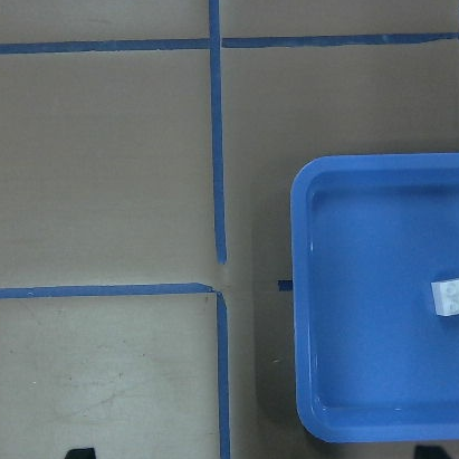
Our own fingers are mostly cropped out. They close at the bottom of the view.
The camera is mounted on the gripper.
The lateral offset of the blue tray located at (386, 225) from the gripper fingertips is fifteen centimetres right.
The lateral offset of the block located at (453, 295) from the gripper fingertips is twenty-one centimetres right.
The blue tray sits fifty-one centimetres from the camera.
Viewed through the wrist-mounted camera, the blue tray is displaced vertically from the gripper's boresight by six centimetres up.
